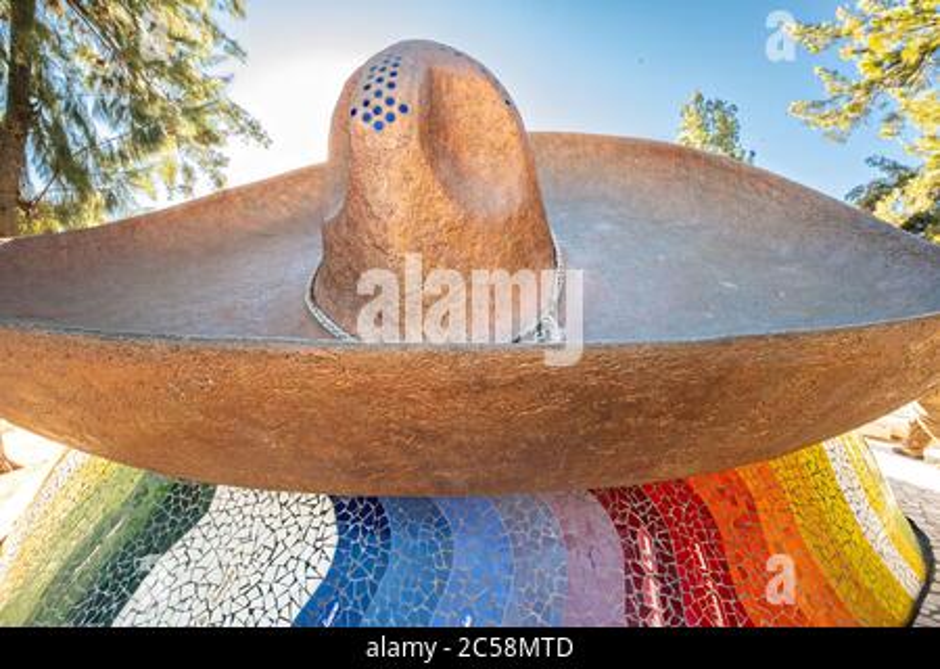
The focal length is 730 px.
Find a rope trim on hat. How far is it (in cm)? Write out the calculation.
Pixel: (527, 335)
Opposite edges: (310, 314), (558, 306)
Apparent span = √((558 − 310)² + (314 − 306)²) = 248 px
Actual span ≈ 93.1 cm
Distance = focal length × actual span / apparent span = 730 × 93.1 / 248 = 274.0 cm
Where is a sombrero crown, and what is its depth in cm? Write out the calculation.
Pixel: (427, 176)
Opposite edges: (354, 331), (460, 53)
Apparent span = √((460 − 354)² + (331 − 53)²) = 298 px
Actual span ≈ 101.5 cm
Distance = focal length × actual span / apparent span = 730 × 101.5 / 298 = 248.6 cm
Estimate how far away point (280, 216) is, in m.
3.662
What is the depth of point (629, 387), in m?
1.495
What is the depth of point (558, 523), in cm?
222.4
